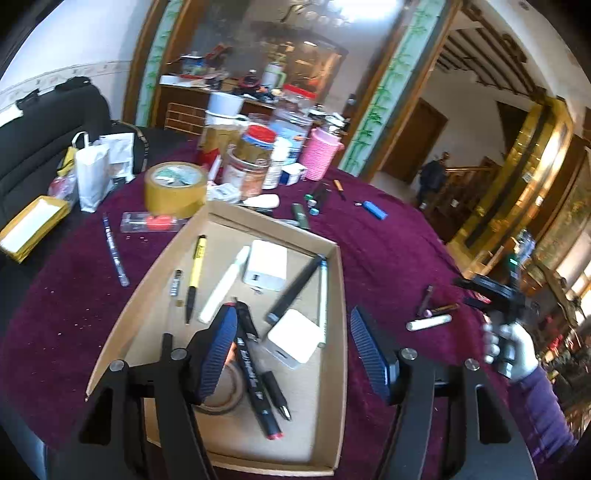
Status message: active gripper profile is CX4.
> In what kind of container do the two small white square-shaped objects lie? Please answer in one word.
Box
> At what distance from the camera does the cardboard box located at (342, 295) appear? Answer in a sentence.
It's about 269 millimeters away.
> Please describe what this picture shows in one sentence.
A gripper's dark jaws are seen above a round table with a purple cloth, which holds a shallow cardboard tray of pens and small white objects, along with tape, jars and cups, in an ornate room.
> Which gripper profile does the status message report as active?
Profile CX4
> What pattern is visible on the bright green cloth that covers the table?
The cloth covering the table is not green but a plain dark purple.
